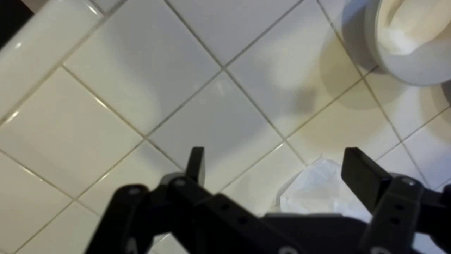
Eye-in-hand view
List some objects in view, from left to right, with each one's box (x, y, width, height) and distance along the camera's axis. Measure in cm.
1. white plastic bag: [280, 159, 91, 63]; 31.9 cm
2. white bowl: [365, 0, 86, 86]; 24.7 cm
3. white cloth: [377, 0, 74, 55]; 25.5 cm

